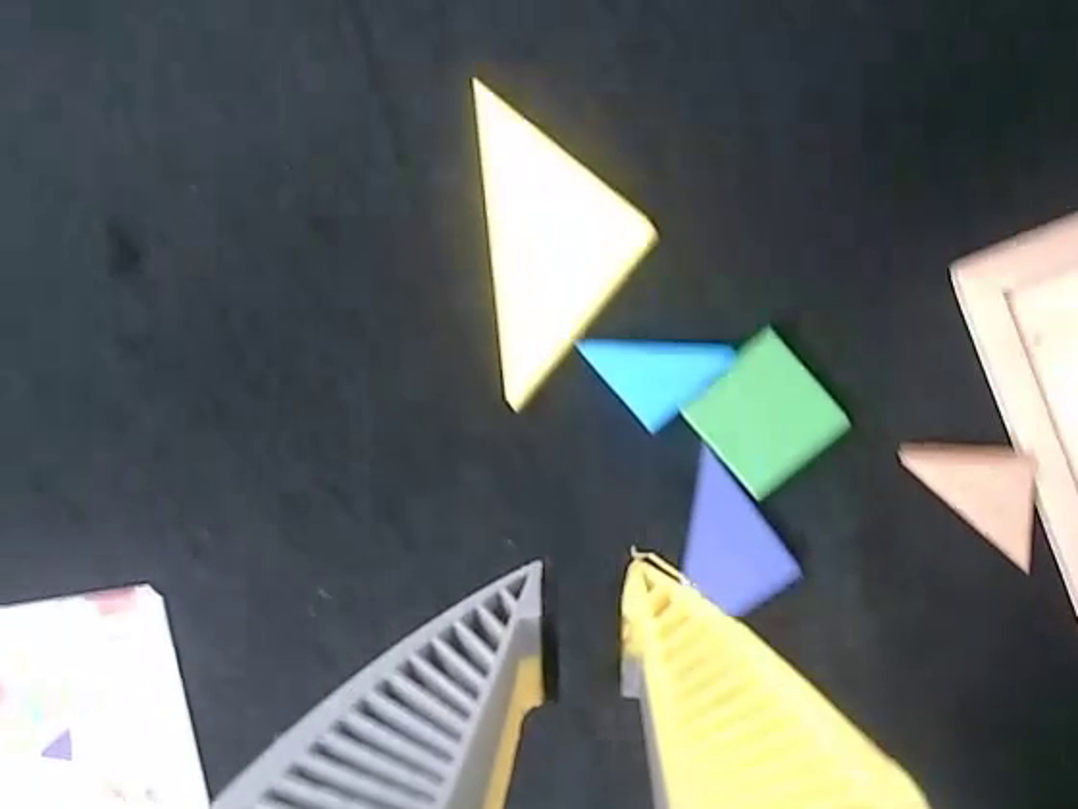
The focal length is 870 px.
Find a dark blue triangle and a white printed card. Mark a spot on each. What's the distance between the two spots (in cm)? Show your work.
Dark blue triangle: pixel (736, 542), depth ≈ 25.8 cm
White printed card: pixel (87, 723), depth ≈ 31.4 cm
Gap across the image ≈ 23.4 cm
Depth gap = 31.4 - 25.8 = 5.6 cm
Straight-line distance = √(gap across the image² + depth gap²) = √(23.4² + 5.6²) = 24.1 cm
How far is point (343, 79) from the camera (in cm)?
26.9
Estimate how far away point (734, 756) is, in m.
0.093
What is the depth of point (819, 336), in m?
0.256
